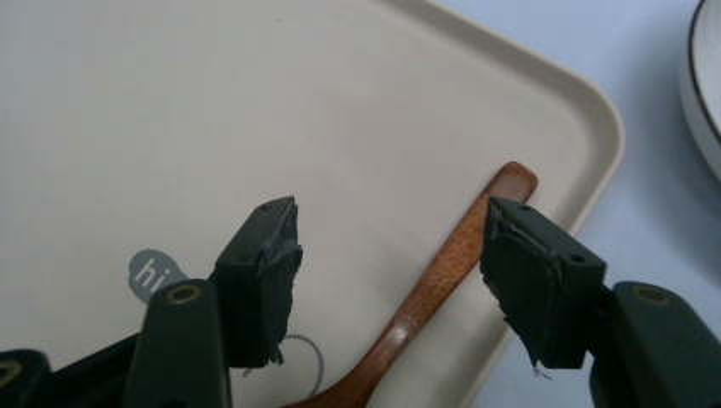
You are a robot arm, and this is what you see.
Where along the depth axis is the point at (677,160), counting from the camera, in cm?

16.1 centimeters

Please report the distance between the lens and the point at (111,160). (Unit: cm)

17.1 centimeters

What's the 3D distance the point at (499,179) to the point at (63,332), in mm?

181 millimeters

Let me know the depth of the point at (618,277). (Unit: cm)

14.2 centimeters

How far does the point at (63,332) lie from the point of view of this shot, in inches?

5.5 inches

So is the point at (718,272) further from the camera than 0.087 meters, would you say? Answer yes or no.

yes

